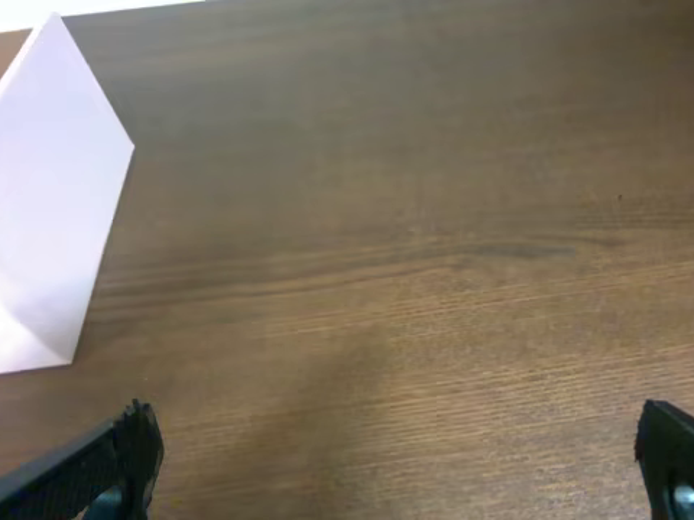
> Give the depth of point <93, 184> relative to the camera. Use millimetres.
Roughly 304 millimetres from the viewpoint.
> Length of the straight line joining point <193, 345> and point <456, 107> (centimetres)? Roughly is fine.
Roughly 26 centimetres in a straight line.
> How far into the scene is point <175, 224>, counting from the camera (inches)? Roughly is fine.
It's roughly 12 inches from the lens.
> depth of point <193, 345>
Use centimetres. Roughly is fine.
It's 25 centimetres away.
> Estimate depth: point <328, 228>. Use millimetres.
Depth: 298 millimetres.
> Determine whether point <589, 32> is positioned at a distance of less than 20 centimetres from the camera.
nope
